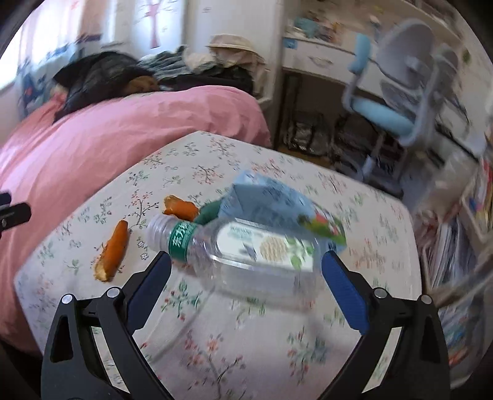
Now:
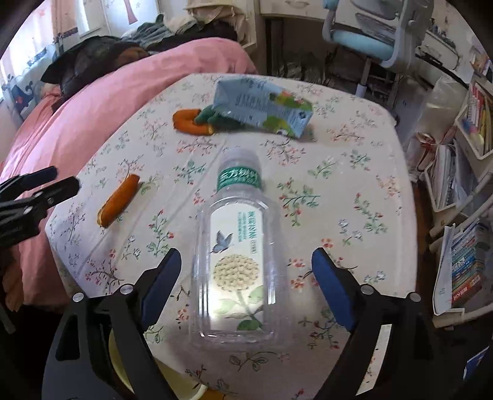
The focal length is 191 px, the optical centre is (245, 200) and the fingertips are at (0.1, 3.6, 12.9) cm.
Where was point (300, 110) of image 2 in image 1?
[330, 240]
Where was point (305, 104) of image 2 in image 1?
[339, 234]
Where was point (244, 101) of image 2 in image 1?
[262, 215]
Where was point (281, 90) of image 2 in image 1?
[314, 211]
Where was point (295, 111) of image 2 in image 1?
[325, 241]
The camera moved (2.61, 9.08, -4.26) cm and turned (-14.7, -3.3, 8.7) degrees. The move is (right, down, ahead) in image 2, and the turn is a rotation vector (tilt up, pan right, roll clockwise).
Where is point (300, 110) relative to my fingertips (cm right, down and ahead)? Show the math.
In image 1: (330, 240)
Lens distortion: too large to triangulate
Depth ≈ 20.3 cm
Right of the camera ≈ 6.5 cm
Down from the camera ≈ -10.7 cm
From the fingertips = (right, down, depth) − fingertips = (6.5, -10.7, 20.3) − (0.1, 3.6, 12.9) = (6.4, -14.3, 7.4) cm
Is that point where the fingertips would close? no
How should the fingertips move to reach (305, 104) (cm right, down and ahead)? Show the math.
In image 1: (339, 234)
Lens distortion: too large to triangulate
Depth ≈ 19.8 cm
Right of the camera ≈ 7.1 cm
Down from the camera ≈ -11.3 cm
From the fingertips = (right, down, depth) − fingertips = (7.1, -11.3, 19.8) − (0.1, 3.6, 12.9) = (7.0, -14.9, 6.9) cm
Is that point where the fingertips would close? no
